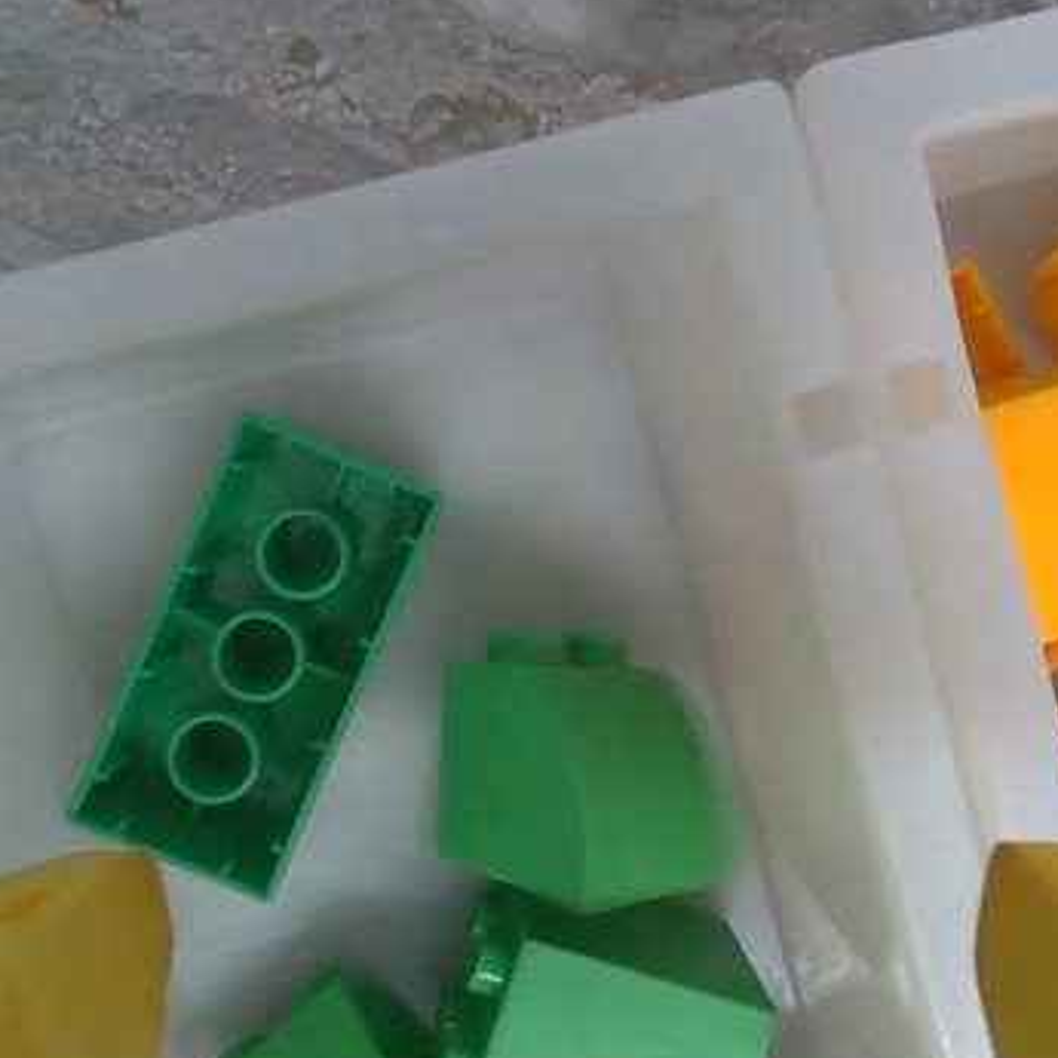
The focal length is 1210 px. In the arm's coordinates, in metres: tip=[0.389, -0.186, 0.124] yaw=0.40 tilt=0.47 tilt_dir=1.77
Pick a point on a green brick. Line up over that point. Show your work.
Green brick: at (581, 789)
Where the gripper would land: (516, 735)
Offset right in the image ≈ 0.008 m
Offset up in the image ≈ -0.006 m
Image right, in the arm's axes = (cos(yaw), sin(yaw)) = (cos(0.40), sin(0.40)) = (0.921, 0.389)
Image up, in the arm's axes = (-sin(yaw), cos(yaw)) = (-0.389, 0.921)
Move = offset right × image right + offset up × image up = 0.008 × (0.921, 0.389) + (-0.006) × (-0.389, 0.921) = (0.010, -0.002) m
Target = tip + move = (0.389, -0.186) + (0.010, -0.002) = (0.399, -0.188) m
Distance to move = √(0.010² + (-0.002)²) = 0.010 m
Lined up before moving (within 0.02 m)? 0.010 < 0.02, so yes
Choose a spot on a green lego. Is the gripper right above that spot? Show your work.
Green lego: at (308, 541)
Where the gripper would land: (516, 735)
Offset right in the image ≈ -0.029 m
Offset up in the image ≈ 0.026 m
Image right, in the arm's axes = (cos(yaw), sin(yaw)) = (cos(0.40), sin(0.40)) = (0.921, 0.389)
Image up, in the arm's axes = (-sin(yaw), cos(yaw)) = (-0.389, 0.921)
Move = offset right × image right + offset up × image up = -0.029 × (0.921, 0.389) + 0.026 × (-0.389, 0.921) = (-0.037, 0.013) m
Target = tip + move = (0.389, -0.186) + (-0.037, 0.013) = (0.352, -0.173) m
Distance to move = √((-0.037)² + 0.013²) = 0.039 m
Lined up (within 0.02 m)? 0.039 ≥ 0.02, so no
